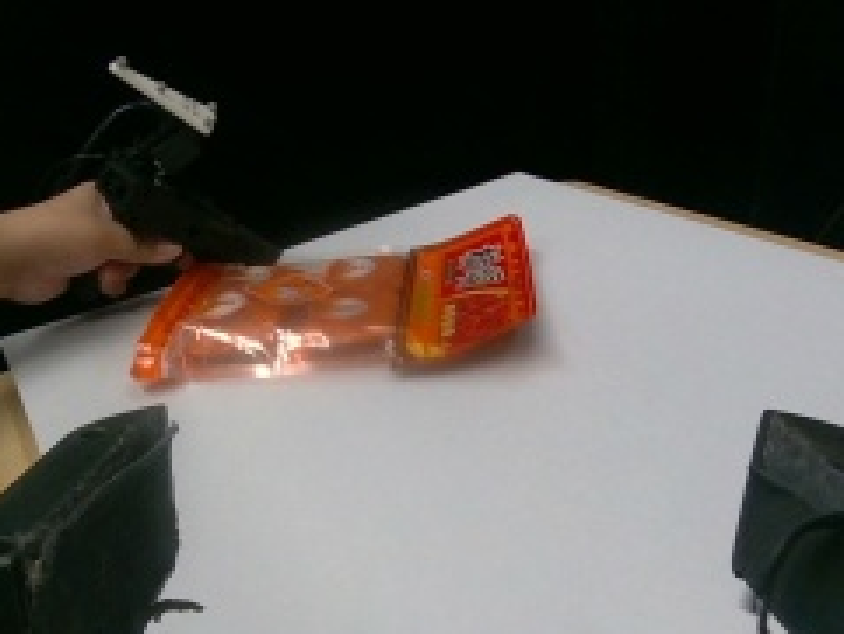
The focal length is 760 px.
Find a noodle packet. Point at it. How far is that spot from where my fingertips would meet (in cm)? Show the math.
Where the fingertips would meet: pixel (440, 464), depth: about 11.2 cm
Noodle packet: pixel (260, 324), depth: about 49.0 cm
Forward = object depth - fingertip depth = 49.0 - 11.2 = 37.8 cm
Right of the fingertips: about -8.5 cm
Down from the fingertips: about -6.8 cm
Total distance = sqrt(forward^2 + right^2 + down^2) = sqrt(37.8^2 + (-8.5)^2 + (-6.8)^2) = 39.3 cm
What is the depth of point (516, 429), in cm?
39.4
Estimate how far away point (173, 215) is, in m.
0.522
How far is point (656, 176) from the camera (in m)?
1.611
